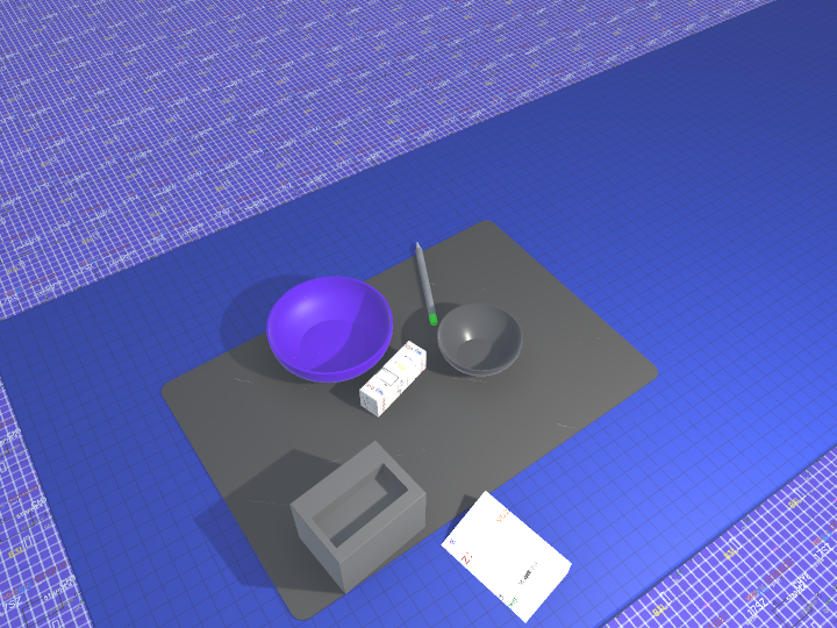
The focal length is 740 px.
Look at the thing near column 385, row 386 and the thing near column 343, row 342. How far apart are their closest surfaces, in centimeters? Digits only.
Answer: 0.9
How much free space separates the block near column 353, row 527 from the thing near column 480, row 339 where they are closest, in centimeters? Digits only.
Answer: 14.0
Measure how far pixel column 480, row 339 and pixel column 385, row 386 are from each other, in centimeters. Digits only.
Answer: 14.3
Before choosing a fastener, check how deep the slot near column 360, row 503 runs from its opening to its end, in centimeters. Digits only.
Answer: 1.7
